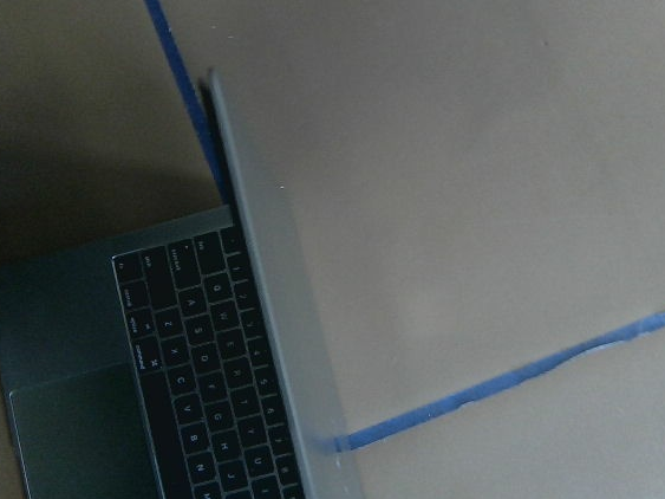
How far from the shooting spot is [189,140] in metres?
0.38

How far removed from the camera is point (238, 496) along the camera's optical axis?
35.5cm

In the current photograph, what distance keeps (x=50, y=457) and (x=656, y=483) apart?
392 mm

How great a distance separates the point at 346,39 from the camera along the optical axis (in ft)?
1.25

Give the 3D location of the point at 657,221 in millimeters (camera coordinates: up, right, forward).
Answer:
(18, 211, 353)

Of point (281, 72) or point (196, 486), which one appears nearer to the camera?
point (196, 486)

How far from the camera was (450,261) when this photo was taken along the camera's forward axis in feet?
1.19

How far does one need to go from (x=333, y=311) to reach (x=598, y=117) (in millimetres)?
219

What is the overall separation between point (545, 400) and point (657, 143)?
183 mm

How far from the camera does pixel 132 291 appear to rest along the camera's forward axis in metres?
0.37

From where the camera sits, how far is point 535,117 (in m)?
0.36

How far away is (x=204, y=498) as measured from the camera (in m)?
0.36

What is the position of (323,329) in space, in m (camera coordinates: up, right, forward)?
(-0.053, -0.006, 0.366)

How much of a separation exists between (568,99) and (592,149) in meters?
0.04

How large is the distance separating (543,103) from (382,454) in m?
0.26

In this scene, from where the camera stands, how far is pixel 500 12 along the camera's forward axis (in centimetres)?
37.2

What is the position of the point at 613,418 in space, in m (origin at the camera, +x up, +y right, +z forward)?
(-0.107, 0.178, 0.346)

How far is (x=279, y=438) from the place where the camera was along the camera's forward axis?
35.6 centimetres

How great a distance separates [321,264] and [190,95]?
0.15 m
